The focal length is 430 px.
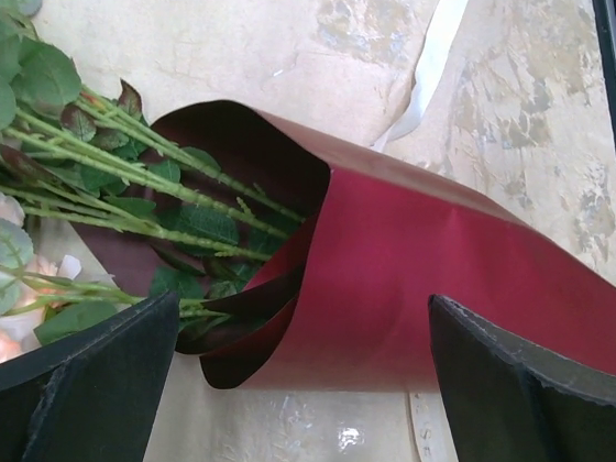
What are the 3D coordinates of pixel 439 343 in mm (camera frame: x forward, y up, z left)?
(134, -36, -42)

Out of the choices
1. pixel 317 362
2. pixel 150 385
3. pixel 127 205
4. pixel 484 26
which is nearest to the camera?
pixel 150 385

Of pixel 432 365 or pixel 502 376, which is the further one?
pixel 432 365

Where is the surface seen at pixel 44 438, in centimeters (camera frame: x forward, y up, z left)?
(7.8, -3.7, 4.8)

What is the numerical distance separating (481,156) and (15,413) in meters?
0.353

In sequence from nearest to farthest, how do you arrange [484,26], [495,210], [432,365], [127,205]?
[432,365], [495,210], [127,205], [484,26]

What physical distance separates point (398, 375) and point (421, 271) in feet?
0.178

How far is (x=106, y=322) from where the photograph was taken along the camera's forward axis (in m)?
0.114

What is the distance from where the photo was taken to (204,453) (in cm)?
25.0

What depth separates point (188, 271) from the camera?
26.9cm

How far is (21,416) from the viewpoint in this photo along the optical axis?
0.238ft

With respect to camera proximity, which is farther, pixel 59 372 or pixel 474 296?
pixel 474 296

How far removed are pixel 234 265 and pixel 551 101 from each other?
32.8cm

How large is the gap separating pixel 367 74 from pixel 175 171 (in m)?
0.179

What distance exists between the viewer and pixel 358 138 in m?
0.329

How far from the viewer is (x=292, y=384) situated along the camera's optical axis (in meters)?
0.191

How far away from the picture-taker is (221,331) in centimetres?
25.3

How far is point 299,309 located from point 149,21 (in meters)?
0.270

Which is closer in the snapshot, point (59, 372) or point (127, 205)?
point (59, 372)

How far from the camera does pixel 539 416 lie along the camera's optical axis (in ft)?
0.239

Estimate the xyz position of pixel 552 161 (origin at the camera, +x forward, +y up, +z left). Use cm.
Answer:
(37.0, 6.2, -21.7)

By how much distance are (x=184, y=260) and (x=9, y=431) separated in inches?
7.95

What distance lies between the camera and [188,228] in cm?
26.5
